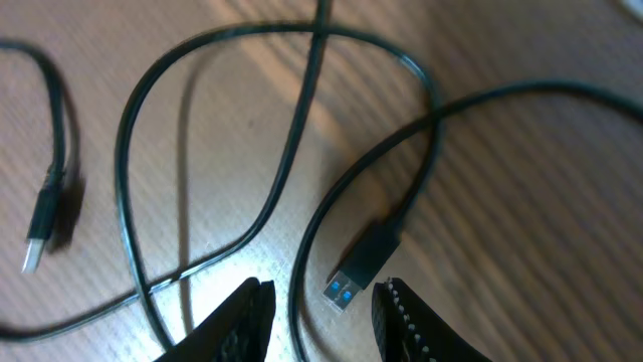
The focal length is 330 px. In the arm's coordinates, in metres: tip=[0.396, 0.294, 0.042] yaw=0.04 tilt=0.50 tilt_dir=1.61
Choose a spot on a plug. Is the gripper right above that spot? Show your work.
Plug: pixel (374, 247)
Where the gripper would land: (321, 261)
Offset right in the image ~ 0.022 m
Offset up in the image ~ 0.007 m
Image right, in the arm's axes = (cos(yaw), sin(yaw)) = (cos(0.04), sin(0.04)) = (0.999, 0.040)
Image up, in the arm's axes = (-sin(yaw), cos(yaw)) = (-0.040, 0.999)
Move = offset right * image right + offset up * image up = 0.022 * (0.999, 0.040) + 0.007 * (-0.040, 0.999) = (0.022, 0.008) m
Goal = tip + move = (0.396, 0.294) + (0.022, 0.008) = (0.418, 0.302) m
Distance to move = sqrt(0.022**2 + 0.008**2) = 0.023 m
Lined up (within 0.02 m)? 0.023 >= 0.02, so no
